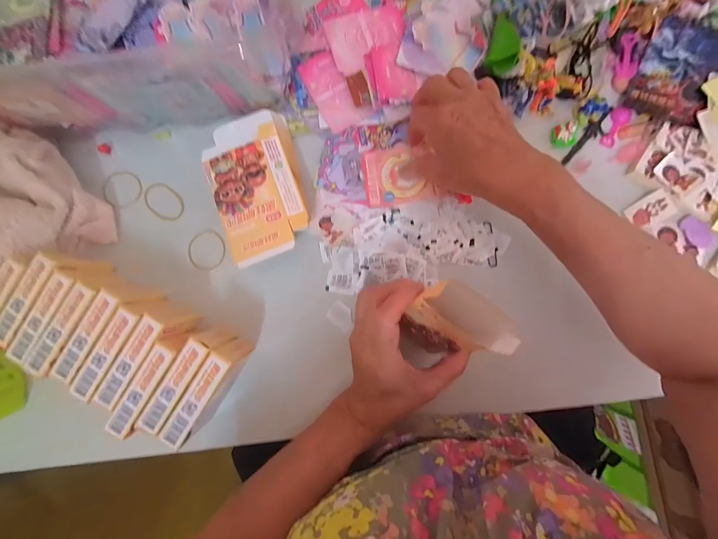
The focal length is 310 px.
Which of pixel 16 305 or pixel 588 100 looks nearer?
pixel 16 305

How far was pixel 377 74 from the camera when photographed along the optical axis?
0.33m

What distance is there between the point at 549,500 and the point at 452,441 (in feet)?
0.27

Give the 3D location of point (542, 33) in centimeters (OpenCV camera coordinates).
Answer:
(19.7, -25.3, 33.1)

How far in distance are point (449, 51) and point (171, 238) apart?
362 mm

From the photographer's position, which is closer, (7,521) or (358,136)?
(358,136)

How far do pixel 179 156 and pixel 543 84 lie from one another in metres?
0.40

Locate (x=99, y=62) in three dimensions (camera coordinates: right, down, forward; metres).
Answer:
(-0.234, -0.186, 0.278)

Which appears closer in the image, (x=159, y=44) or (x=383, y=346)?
(x=383, y=346)

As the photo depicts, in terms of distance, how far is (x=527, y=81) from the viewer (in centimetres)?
32.4

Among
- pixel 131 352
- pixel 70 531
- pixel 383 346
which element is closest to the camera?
pixel 383 346

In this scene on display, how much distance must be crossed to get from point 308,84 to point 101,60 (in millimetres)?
188

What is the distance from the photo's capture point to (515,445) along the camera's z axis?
27.0cm

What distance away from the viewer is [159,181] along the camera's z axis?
344 mm

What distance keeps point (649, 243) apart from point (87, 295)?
1.494ft

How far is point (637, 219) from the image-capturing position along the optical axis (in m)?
0.33

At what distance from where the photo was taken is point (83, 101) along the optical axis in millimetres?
301

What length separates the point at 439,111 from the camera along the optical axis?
25.8 cm

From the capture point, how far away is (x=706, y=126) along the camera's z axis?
0.31 meters

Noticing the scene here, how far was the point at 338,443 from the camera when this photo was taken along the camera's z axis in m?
0.27

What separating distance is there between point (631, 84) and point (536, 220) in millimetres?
231

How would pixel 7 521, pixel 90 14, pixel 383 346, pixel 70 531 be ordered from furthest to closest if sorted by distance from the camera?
pixel 70 531
pixel 7 521
pixel 90 14
pixel 383 346

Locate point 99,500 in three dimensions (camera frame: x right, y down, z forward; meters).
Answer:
(-0.425, 0.378, 0.506)
